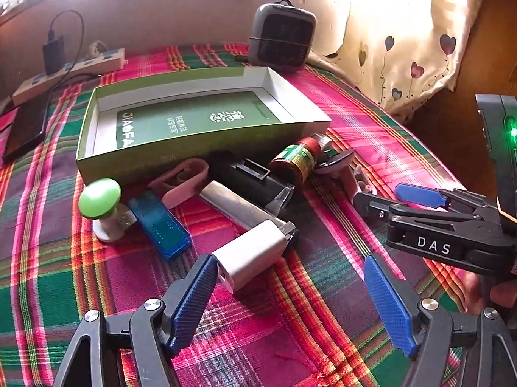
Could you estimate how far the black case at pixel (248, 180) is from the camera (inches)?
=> Approx. 6.7 inches
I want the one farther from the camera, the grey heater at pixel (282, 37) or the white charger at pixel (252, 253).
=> The grey heater
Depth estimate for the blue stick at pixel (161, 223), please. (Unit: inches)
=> Approx. 5.3 inches
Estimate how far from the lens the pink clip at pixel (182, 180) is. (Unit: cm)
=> Approx. 16.3 centimetres
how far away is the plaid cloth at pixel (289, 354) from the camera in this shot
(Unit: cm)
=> Approx. 11.5 centimetres
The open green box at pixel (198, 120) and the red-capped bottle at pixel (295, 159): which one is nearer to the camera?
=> The red-capped bottle
